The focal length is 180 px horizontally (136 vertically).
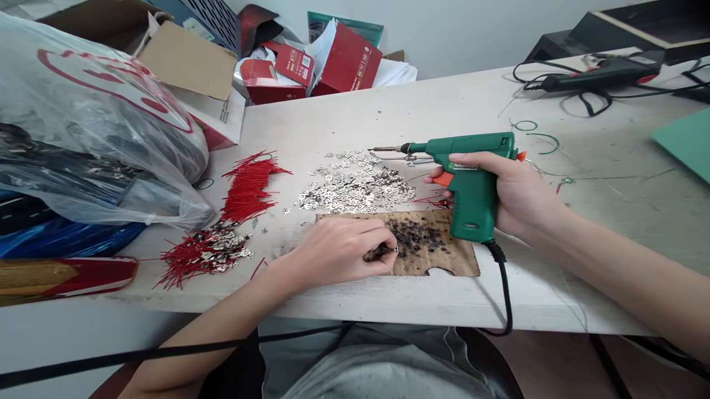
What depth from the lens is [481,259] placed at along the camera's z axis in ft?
0.690

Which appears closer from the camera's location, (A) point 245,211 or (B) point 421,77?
(A) point 245,211

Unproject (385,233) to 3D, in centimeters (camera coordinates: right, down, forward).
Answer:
(3.4, 4.7, 19.4)

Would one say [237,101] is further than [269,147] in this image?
Yes

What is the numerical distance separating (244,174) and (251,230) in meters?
0.136

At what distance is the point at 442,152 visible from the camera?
214 millimetres

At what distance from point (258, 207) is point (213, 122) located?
247 mm

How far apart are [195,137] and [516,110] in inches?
21.31

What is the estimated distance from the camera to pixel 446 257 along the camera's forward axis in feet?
0.710

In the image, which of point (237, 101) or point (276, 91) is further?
point (276, 91)

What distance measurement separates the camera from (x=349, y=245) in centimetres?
16.7

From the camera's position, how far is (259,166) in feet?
1.089

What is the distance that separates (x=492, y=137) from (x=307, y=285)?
0.275 metres

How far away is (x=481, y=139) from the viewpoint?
0.186m

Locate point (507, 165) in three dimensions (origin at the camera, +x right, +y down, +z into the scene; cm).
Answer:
(13.7, -4.2, 15.9)

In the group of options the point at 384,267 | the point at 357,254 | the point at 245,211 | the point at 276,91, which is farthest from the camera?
the point at 276,91

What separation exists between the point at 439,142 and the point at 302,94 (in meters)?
0.805

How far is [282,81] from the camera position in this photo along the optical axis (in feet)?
2.240

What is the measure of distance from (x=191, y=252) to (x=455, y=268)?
0.369 meters

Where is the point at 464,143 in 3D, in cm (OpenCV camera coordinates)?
(12.2, -8.4, 19.7)

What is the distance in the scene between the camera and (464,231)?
194mm

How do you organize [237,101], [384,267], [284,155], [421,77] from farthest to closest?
[421,77]
[237,101]
[284,155]
[384,267]

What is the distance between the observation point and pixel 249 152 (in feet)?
1.249
